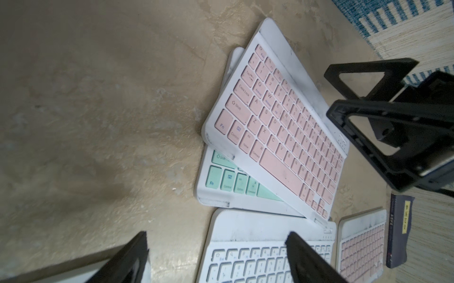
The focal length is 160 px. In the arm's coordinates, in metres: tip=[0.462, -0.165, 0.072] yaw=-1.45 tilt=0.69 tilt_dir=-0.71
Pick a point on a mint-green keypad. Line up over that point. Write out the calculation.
Mint-green keypad: pixel (242, 178)
Where the gripper would land: (189, 197)
Offset right in the picture: about 0.054 m
Offset up in the picture: about 0.009 m
Picture right, in the arm's axes = (cos(yaw), sin(yaw)) = (cos(-1.45), sin(-1.45)) = (0.121, -0.993)
Picture up, in the arm's axes = (-sin(yaw), cos(yaw)) = (0.993, 0.121)
Move = offset right * picture right + offset up * picture up = 0.054 * (0.121, -0.993) + 0.009 * (0.993, 0.121) = (0.015, -0.053) m
Goal = tip + move = (0.462, -0.165) + (0.015, -0.053) = (0.477, -0.218) m
Length of the move = sqrt(0.015^2 + (-0.053)^2) = 0.055 m
Lined up already (within 0.02 m)? 0.055 >= 0.02, so no
